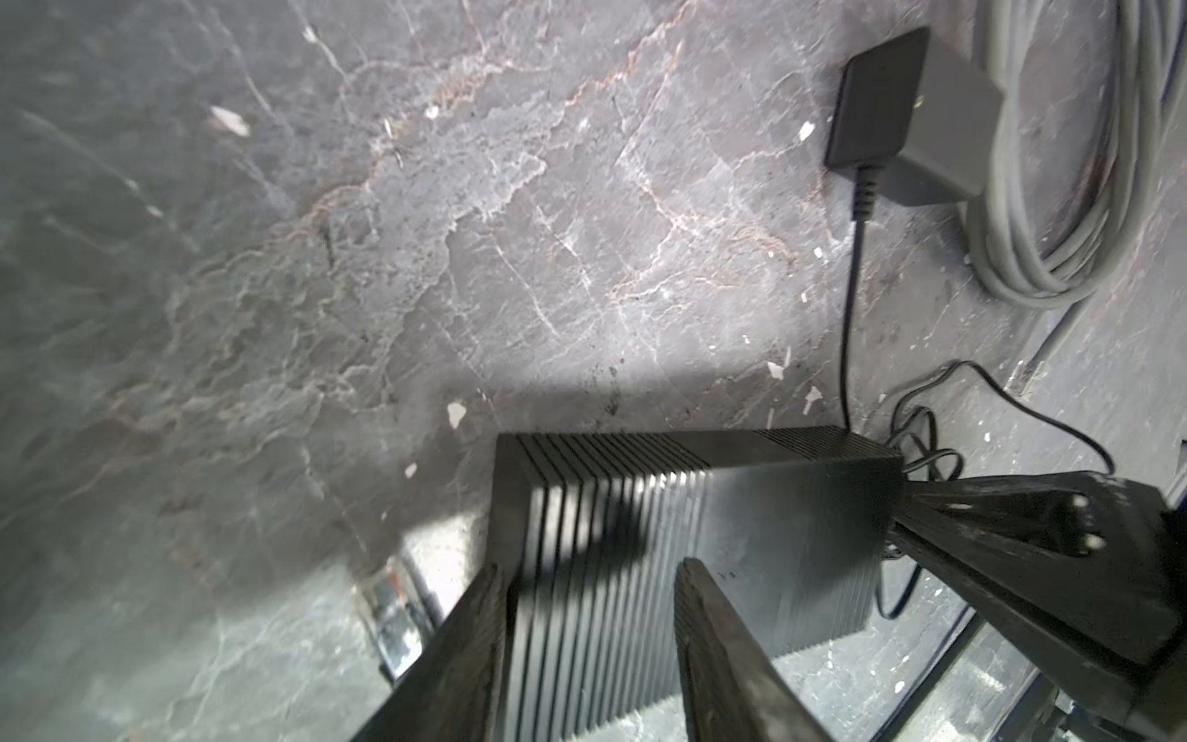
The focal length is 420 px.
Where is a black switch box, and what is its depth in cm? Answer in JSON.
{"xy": [917, 101], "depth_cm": 12.1}
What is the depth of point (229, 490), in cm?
8.7
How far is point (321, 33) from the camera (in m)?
0.081
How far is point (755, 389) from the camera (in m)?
0.148
